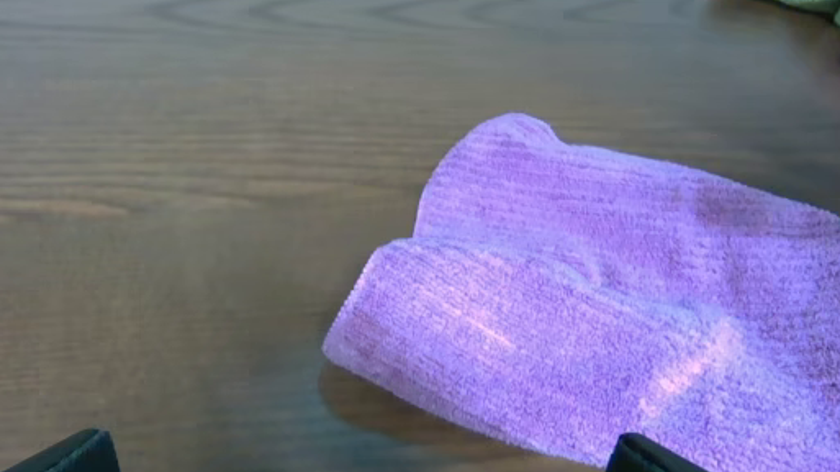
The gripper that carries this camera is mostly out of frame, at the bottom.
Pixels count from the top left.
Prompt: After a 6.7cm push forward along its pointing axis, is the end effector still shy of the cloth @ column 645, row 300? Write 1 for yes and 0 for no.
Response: 1

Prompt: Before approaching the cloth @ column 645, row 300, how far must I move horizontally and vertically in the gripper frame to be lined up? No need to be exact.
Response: Right by 14cm, then down by 5cm.

